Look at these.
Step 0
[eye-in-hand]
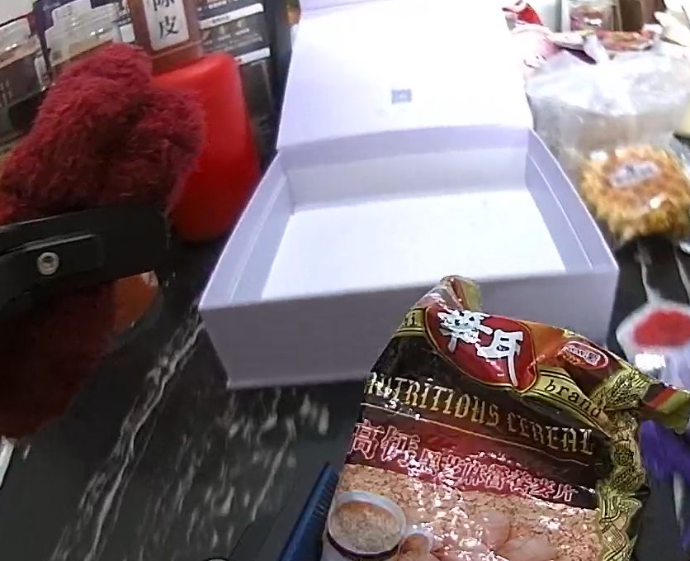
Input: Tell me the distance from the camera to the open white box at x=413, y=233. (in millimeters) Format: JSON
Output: {"estimate_mm": 389}
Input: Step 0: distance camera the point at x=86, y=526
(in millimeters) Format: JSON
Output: {"estimate_mm": 229}
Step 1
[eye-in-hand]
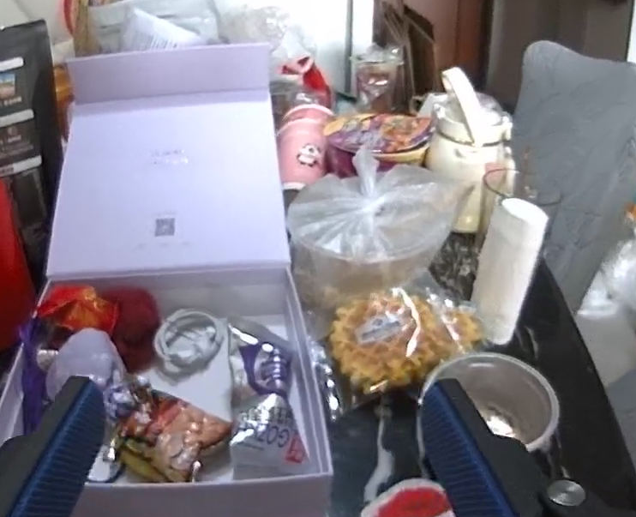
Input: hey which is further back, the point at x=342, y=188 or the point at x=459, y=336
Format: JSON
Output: {"estimate": "point at x=342, y=188"}
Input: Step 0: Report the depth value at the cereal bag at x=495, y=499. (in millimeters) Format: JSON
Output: {"estimate_mm": 82}
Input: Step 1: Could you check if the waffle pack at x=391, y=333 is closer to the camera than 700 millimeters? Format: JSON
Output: {"estimate": true}
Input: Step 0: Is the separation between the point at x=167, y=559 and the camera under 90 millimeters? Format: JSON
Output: {"estimate": false}
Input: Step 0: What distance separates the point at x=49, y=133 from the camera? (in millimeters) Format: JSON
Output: {"estimate_mm": 107}
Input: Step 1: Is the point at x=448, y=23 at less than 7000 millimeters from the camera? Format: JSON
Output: {"estimate": true}
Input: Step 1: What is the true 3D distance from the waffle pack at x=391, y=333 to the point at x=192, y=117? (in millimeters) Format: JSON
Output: {"estimate_mm": 309}
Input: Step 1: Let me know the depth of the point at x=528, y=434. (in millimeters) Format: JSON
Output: {"estimate_mm": 347}
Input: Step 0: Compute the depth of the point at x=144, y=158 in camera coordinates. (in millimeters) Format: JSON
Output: {"estimate_mm": 122}
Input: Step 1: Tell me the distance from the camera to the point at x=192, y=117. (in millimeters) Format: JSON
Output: {"estimate_mm": 535}
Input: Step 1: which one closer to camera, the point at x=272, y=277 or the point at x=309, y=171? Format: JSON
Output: {"estimate": "point at x=272, y=277"}
